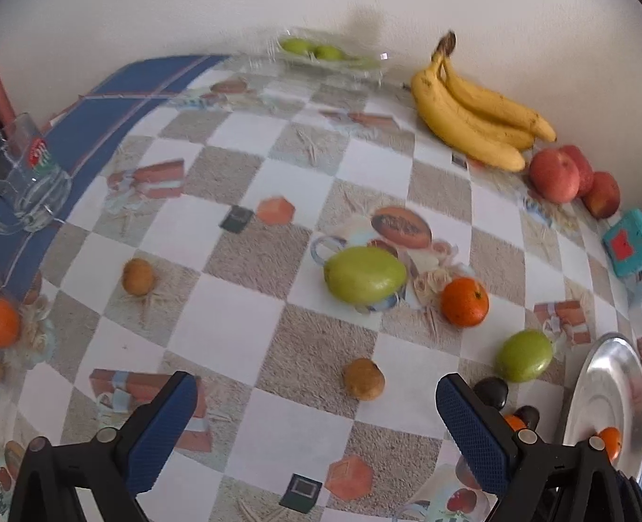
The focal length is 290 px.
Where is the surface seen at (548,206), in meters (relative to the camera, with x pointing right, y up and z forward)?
(0.294, 0.078, 0.283)

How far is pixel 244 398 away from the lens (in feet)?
0.524

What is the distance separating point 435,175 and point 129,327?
0.303m

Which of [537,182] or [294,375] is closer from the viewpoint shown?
[294,375]

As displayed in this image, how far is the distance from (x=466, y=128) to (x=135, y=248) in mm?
357

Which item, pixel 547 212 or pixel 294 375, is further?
pixel 547 212

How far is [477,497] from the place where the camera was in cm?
13.2

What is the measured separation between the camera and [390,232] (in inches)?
9.07

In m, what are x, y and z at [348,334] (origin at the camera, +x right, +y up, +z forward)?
(0.019, -0.049, 0.187)

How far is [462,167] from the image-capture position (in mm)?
281

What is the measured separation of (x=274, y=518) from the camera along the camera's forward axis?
122mm

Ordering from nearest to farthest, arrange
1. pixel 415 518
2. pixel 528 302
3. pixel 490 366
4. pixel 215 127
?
pixel 415 518
pixel 490 366
pixel 528 302
pixel 215 127

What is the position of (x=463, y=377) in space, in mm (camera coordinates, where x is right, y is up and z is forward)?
(105, -82, 179)

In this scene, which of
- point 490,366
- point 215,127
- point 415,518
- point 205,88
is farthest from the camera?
point 205,88

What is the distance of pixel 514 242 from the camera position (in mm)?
241

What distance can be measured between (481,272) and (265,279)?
7.03 inches

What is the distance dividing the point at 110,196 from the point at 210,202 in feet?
0.377

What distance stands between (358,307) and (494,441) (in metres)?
0.142

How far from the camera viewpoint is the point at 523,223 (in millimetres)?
256

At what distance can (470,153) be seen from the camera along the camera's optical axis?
0.940 ft

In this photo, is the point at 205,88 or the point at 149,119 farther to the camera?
the point at 205,88

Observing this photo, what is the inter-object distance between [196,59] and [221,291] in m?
0.453

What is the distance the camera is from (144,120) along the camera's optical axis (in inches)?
10.82
